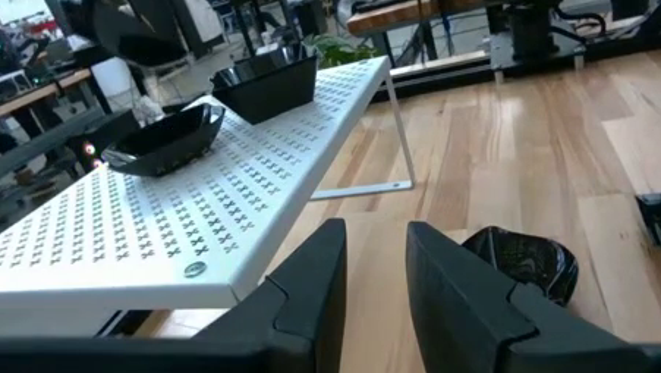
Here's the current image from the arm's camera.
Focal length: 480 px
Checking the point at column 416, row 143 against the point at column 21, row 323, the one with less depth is the point at column 21, row 323.
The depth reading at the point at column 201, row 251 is 24cm.
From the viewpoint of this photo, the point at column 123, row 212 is 31cm away.
